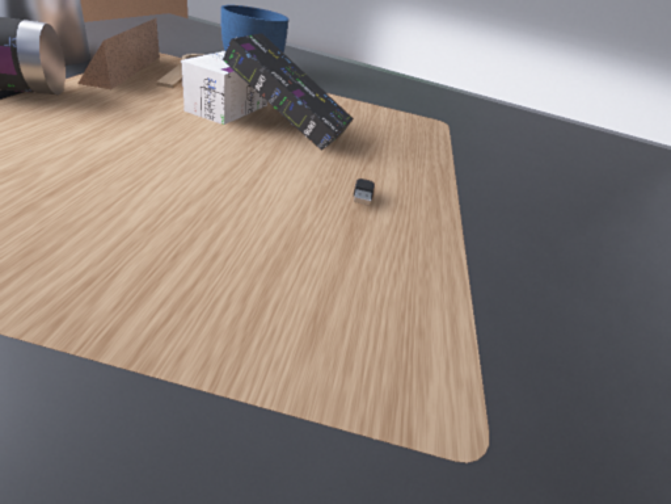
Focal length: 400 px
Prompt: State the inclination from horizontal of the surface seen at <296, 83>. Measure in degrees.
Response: 26

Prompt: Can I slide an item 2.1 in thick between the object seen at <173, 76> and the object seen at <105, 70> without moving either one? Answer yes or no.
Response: no

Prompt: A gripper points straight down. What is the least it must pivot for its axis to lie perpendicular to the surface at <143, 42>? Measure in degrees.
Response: 90

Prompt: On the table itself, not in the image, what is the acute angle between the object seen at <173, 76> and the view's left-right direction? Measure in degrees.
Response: 89

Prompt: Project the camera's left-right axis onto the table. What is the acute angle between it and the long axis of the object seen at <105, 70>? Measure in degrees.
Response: 89

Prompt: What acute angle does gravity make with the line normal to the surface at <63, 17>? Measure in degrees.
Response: 90

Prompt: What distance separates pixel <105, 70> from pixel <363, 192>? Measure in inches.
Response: 11.0

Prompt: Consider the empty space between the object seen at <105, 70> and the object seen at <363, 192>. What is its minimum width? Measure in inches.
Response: 10.4

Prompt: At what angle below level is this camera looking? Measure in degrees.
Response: 37

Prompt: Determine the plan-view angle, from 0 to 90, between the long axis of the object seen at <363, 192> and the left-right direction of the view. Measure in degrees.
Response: 82

